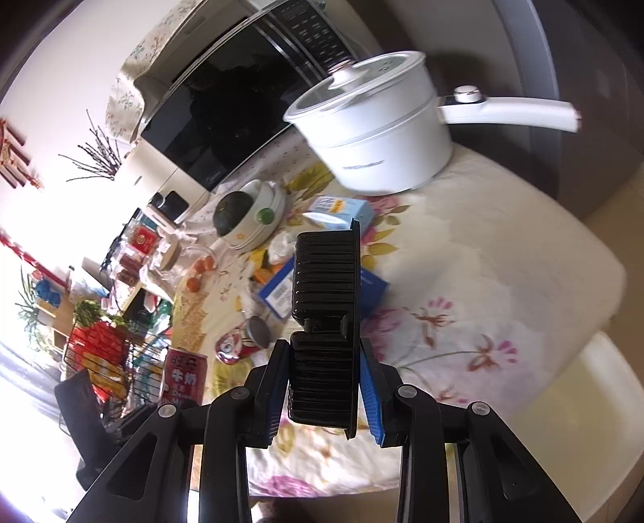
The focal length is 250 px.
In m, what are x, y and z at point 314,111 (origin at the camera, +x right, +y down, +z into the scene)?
(-0.011, -0.203, 0.244)

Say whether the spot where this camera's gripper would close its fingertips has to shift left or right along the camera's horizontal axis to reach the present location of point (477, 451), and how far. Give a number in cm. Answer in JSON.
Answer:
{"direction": "right", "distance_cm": 4.1}

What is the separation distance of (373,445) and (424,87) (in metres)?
0.41

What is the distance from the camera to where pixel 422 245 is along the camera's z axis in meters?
0.29

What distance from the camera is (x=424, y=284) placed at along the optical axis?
0.26 metres

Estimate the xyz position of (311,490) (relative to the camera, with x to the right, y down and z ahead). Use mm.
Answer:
(-15, 251, 222)

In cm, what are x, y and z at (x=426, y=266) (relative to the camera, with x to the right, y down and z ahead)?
(11.8, -1.9, 27.1)

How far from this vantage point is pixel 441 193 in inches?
11.99

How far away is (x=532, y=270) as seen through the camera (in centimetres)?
18.9

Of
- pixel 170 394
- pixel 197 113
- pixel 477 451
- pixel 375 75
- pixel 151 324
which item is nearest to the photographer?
pixel 477 451

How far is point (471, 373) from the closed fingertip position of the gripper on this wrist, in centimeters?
15.3

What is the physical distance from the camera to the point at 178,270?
50.5cm

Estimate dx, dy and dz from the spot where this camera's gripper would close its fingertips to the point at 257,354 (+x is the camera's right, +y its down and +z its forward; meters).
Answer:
(-0.102, 0.073, 0.230)

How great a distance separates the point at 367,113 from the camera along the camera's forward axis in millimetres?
234

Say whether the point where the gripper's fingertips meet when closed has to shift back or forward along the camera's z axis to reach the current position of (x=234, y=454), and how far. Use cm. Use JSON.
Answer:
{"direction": "back", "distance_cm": 7.9}

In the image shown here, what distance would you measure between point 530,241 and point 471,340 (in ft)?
0.44

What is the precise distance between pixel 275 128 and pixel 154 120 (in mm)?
269

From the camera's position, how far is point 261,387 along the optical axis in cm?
8.1

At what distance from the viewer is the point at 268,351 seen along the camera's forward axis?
0.35 m

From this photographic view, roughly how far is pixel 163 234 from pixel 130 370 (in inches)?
17.24

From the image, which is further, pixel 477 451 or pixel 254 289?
pixel 254 289

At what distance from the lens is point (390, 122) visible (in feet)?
0.80

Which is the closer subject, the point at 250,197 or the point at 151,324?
the point at 250,197

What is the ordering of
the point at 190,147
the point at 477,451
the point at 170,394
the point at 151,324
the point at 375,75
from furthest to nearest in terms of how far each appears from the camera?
the point at 151,324
the point at 190,147
the point at 375,75
the point at 170,394
the point at 477,451

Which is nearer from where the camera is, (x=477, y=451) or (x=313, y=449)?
(x=477, y=451)

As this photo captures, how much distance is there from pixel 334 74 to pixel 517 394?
0.44 metres

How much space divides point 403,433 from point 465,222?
27.8 centimetres
